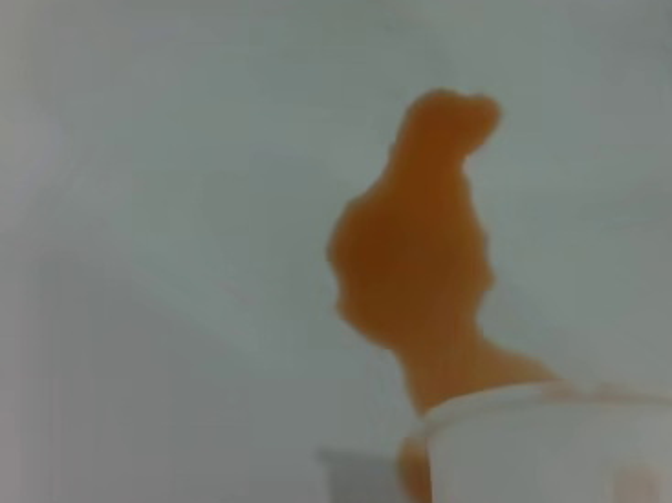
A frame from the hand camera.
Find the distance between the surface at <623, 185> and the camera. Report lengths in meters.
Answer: 0.285 m
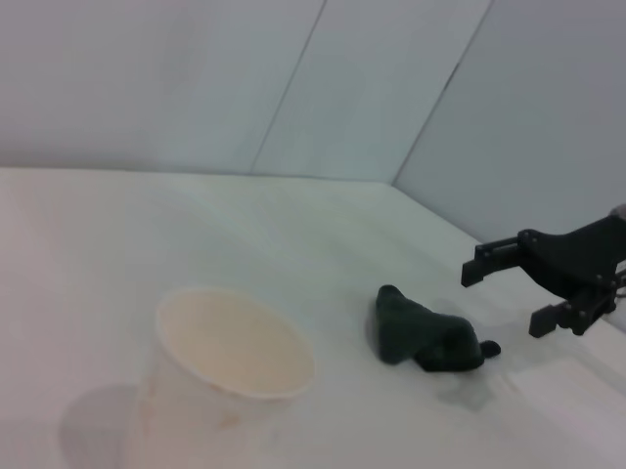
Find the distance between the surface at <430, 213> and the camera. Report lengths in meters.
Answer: 0.984 m
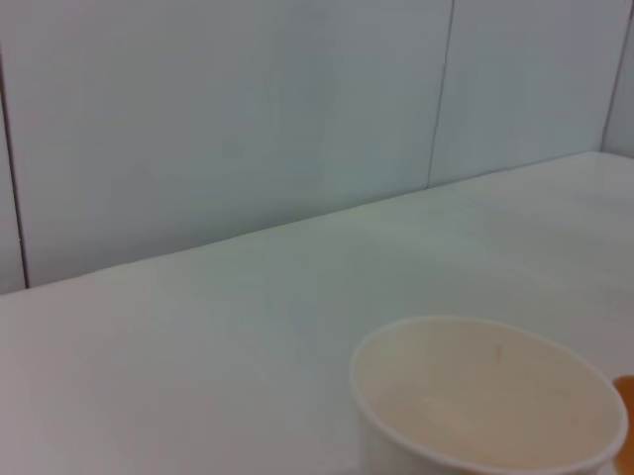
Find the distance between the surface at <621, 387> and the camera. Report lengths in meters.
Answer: 0.308 m
